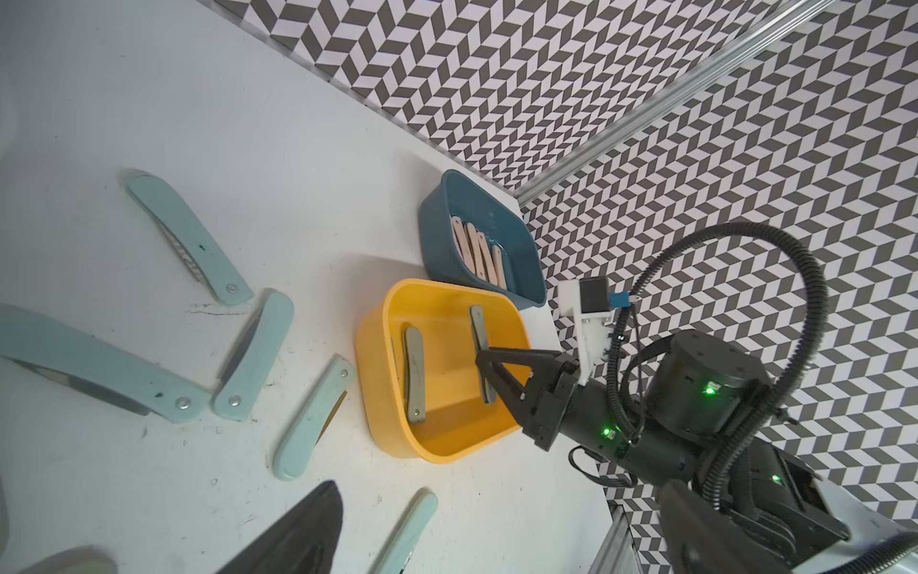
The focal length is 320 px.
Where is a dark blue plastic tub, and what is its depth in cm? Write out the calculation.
Pixel: (457, 198)
Opposite edges: (421, 206), (546, 301)
Size in pixels = sqrt((546 - 421)^2 + (301 - 206)^2) = 157 px
Physical size ≈ 27.2 cm
Depth = focal length * physical size / size in pixels = 320 * 27.2 / 157 = 55.4 cm
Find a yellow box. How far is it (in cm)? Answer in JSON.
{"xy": [464, 425], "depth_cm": 39.5}
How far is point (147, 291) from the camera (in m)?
0.213
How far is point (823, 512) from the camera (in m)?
0.225
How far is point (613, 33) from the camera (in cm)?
50.2
